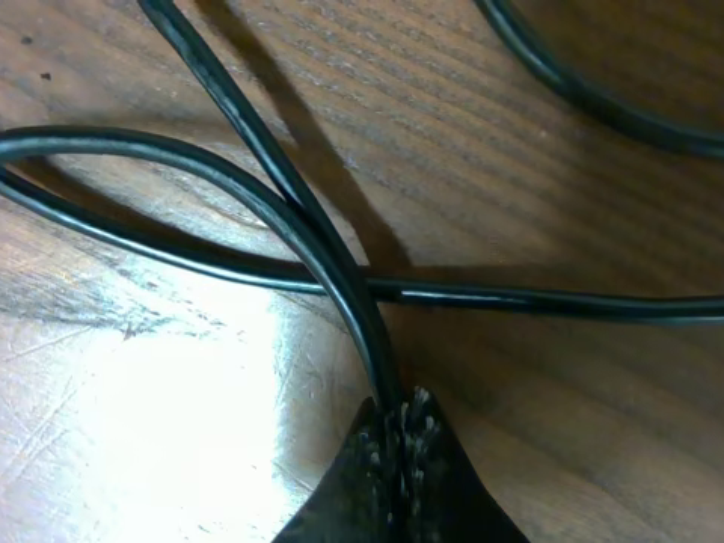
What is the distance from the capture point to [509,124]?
88 mm

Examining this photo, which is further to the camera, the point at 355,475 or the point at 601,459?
the point at 601,459

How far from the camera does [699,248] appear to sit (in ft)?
0.289

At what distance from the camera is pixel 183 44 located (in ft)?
0.288

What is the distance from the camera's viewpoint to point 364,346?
0.089 meters

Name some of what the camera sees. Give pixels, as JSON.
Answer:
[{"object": "black cable", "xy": [231, 171]}]

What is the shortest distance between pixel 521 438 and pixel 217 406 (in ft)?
0.201

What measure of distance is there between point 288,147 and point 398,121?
0.021 meters

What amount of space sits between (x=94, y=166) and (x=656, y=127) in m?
0.105

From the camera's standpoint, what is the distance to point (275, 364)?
98mm

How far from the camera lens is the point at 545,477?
97 mm

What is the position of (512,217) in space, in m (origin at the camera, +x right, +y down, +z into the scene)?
(0.028, -0.010, 0.090)

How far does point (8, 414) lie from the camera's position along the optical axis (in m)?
0.105

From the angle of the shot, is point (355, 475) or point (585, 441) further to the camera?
point (585, 441)

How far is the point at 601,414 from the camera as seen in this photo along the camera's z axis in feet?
0.309

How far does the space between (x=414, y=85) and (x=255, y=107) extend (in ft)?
0.096

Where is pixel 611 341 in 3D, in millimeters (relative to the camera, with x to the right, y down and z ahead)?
(48, 14, 92)

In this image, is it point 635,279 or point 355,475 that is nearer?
point 355,475
